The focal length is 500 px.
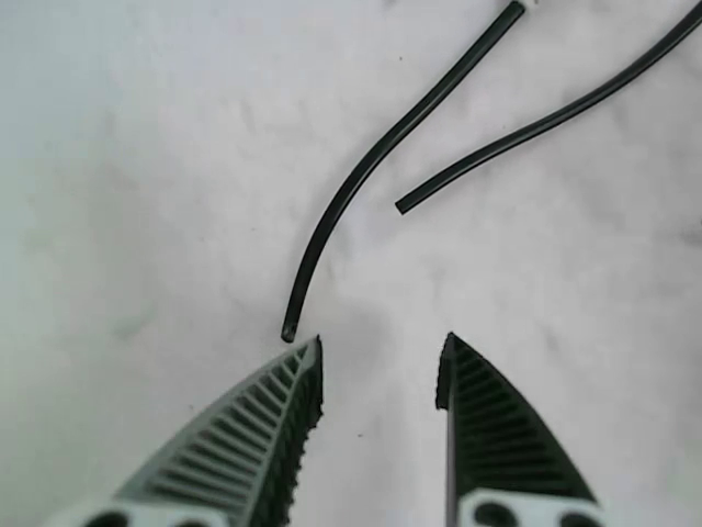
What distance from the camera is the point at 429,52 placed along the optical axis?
0.454 feet

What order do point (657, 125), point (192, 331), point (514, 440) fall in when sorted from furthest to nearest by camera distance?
point (192, 331) → point (657, 125) → point (514, 440)

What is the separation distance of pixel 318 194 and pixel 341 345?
44mm

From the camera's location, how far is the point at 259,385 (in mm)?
108

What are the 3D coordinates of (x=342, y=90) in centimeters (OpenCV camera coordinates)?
(0.1, -4.8, 14.3)

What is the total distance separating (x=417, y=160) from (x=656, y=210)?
2.46 inches

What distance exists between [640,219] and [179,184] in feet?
0.423

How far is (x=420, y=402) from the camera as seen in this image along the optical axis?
139mm

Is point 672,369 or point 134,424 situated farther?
point 134,424

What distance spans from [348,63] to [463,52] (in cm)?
3.2

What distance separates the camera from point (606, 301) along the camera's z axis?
0.131 meters

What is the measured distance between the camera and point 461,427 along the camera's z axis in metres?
0.097

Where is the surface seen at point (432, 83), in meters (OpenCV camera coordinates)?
(0.026, -0.048, 0.139)

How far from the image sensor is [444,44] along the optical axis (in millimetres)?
137

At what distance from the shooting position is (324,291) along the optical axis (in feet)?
0.473

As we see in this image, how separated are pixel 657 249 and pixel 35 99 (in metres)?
0.188

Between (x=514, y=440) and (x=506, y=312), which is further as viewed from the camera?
(x=506, y=312)

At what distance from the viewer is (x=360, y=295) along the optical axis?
0.142 meters

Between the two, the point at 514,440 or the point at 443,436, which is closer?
the point at 514,440

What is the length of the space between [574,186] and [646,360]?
49mm

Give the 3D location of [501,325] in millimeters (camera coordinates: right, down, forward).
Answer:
(44, 18, 136)

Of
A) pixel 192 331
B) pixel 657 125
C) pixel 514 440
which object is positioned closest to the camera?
pixel 514 440

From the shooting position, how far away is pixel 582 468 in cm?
13.2
